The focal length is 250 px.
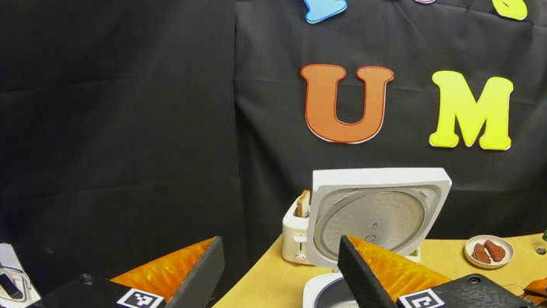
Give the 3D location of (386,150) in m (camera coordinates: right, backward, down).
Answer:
(0.377, -0.775, -0.006)

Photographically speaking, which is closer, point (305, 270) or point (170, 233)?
point (305, 270)

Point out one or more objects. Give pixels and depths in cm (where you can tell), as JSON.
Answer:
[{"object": "small plate", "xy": [488, 252]}, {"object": "white toaster", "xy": [296, 231], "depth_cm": 59.6}]

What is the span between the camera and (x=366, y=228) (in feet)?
1.222

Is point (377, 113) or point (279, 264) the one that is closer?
point (279, 264)

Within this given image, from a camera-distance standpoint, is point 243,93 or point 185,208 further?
point 243,93

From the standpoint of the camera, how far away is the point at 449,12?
22.17 inches

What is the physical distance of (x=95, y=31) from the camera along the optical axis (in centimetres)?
44.4

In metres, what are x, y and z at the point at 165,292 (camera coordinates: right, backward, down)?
(-0.047, -0.084, 0.068)

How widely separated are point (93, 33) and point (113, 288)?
2.230ft

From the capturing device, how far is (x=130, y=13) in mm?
505

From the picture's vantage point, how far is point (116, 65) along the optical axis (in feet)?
1.747

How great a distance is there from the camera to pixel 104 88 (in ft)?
1.719

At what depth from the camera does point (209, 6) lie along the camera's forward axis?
0.707 meters

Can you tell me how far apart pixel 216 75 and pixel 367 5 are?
1.999 ft

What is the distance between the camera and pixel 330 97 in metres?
0.808

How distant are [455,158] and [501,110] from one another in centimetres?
26.8

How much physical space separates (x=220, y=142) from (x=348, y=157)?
45.0cm
